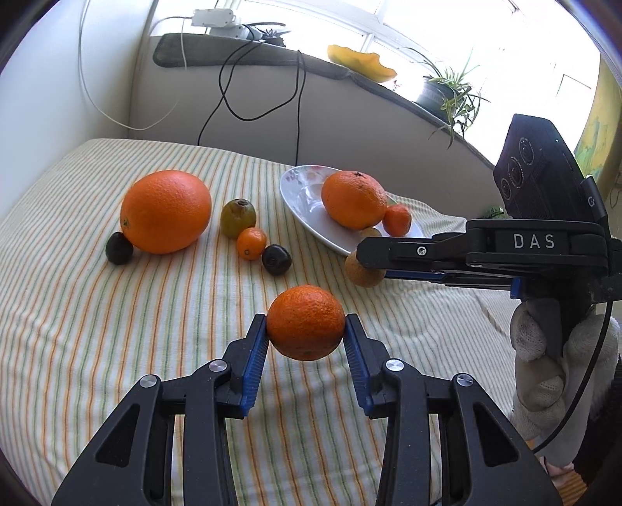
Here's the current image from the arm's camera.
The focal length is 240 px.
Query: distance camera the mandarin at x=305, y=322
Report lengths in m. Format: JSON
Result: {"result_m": 0.10}
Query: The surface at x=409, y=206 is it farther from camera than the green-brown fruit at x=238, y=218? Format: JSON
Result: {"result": true}
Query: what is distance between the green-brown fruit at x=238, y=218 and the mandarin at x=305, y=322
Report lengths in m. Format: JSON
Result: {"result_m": 0.12}
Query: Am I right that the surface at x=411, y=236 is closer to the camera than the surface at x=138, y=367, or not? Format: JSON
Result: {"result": false}
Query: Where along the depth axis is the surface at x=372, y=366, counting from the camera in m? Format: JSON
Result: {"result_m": 0.08}
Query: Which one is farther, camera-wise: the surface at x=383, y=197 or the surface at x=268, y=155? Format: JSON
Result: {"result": "surface at x=268, y=155"}
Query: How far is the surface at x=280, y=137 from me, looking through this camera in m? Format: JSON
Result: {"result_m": 0.49}
